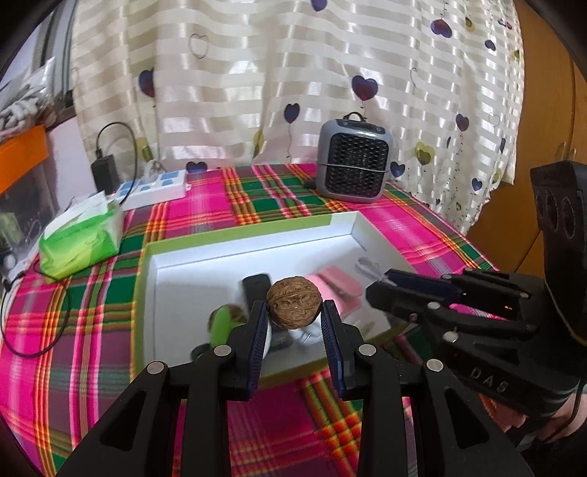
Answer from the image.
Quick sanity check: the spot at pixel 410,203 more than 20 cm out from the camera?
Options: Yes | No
Yes
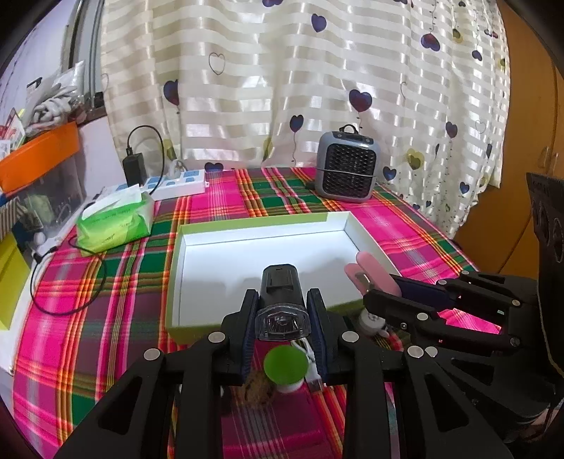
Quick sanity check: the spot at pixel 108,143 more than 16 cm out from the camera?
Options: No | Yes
Yes
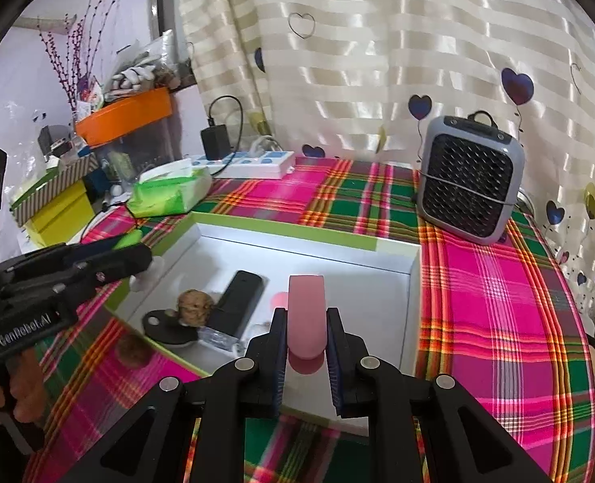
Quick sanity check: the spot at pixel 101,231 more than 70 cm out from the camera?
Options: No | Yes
No
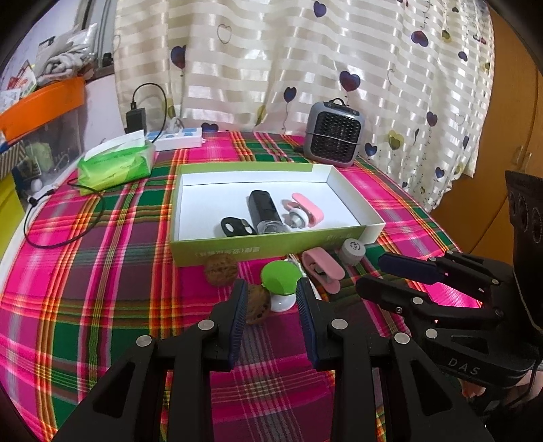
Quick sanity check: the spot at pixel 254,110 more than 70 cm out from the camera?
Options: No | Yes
No
